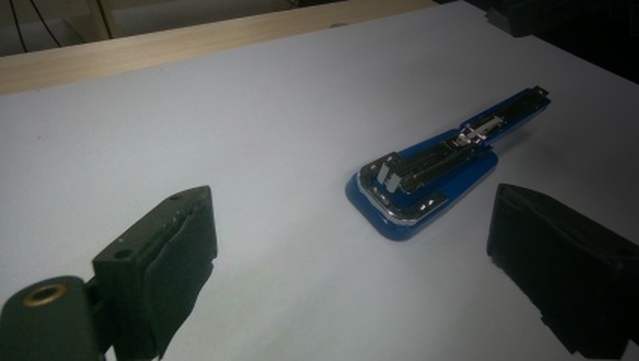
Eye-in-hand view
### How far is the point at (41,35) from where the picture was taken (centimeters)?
115 centimetres.

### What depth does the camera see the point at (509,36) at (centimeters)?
48 centimetres.

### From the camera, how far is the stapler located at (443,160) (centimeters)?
23 centimetres.

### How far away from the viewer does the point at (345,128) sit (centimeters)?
28 centimetres.

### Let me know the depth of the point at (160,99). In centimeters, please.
27 centimetres.

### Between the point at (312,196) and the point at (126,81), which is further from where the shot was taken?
The point at (126,81).

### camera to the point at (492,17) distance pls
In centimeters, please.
25 centimetres.

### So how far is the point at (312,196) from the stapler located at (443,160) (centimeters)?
10 centimetres.

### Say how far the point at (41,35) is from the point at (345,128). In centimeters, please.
141 centimetres.

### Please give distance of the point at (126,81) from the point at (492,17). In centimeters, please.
30 centimetres.

